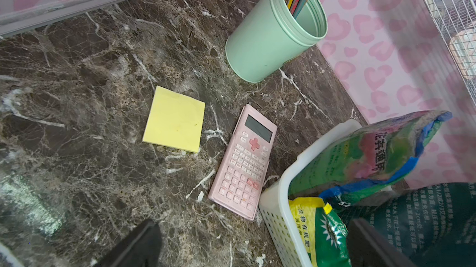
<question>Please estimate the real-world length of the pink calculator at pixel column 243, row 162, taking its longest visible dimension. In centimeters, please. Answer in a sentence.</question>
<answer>The overall length of the pink calculator at pixel column 243, row 162 works out to 15.9 cm.</answer>
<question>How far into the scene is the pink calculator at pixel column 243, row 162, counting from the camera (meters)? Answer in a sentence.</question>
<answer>The estimated depth of the pink calculator at pixel column 243, row 162 from the camera is 0.345 m.</answer>
